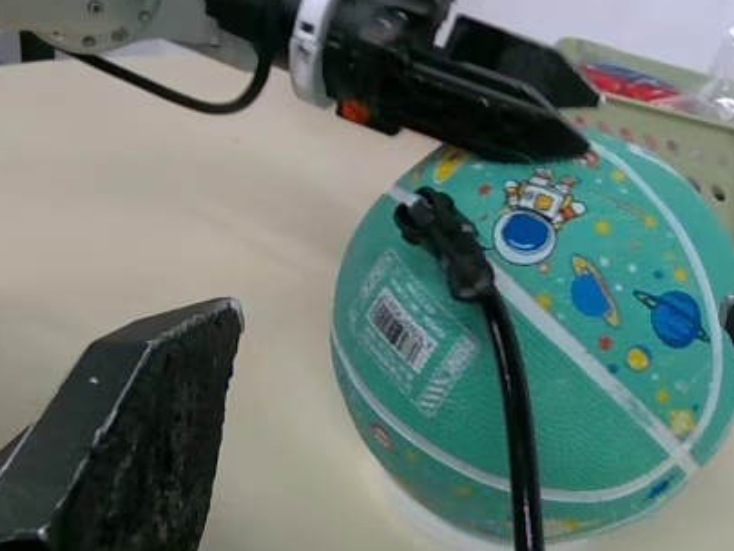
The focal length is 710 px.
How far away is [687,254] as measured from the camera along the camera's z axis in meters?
0.229

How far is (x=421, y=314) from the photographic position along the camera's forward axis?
0.765 ft

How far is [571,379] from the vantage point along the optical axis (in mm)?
223

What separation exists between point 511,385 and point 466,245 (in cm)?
4.5

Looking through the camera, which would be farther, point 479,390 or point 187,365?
point 479,390

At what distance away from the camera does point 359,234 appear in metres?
0.270

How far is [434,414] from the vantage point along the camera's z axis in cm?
23.2

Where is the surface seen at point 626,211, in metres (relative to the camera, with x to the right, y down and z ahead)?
(0.088, -0.022, 0.233)

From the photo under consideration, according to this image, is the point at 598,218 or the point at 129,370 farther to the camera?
the point at 598,218

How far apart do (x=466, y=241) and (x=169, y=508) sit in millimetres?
156

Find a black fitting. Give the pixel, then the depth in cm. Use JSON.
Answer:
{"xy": [443, 234], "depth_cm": 22.5}

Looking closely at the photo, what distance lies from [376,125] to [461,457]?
125 millimetres

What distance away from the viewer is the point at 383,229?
25.5cm

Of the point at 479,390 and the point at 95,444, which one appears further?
the point at 479,390

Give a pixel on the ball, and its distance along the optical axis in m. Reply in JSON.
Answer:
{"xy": [595, 356], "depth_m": 0.223}

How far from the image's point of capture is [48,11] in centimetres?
25.9

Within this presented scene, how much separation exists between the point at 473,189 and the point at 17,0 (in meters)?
0.172

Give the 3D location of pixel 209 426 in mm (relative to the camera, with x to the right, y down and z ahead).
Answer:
(-20, 19, 91)

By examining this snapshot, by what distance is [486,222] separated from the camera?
9.38 inches
